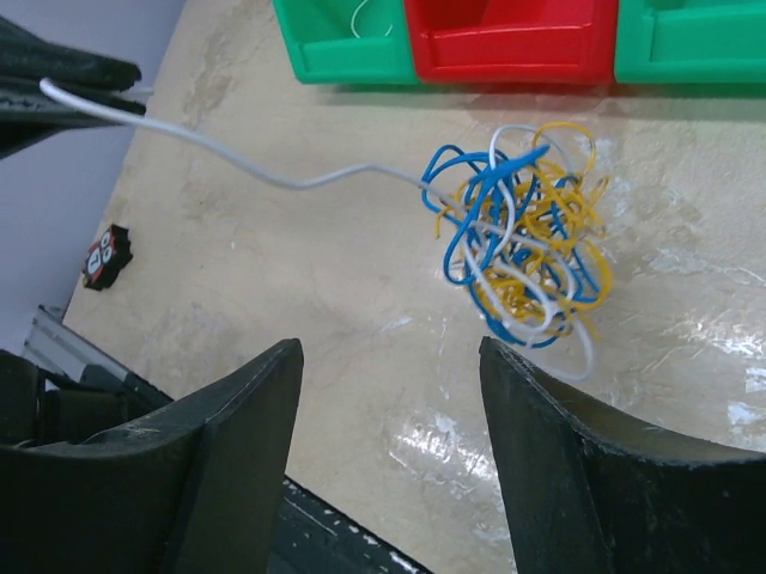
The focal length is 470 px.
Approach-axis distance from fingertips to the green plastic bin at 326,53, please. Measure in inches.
10.5in.
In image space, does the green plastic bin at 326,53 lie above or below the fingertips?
Above.
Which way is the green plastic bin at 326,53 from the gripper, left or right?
Left.
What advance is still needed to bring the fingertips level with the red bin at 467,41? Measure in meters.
0.195m.
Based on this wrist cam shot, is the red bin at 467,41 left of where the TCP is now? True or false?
False.
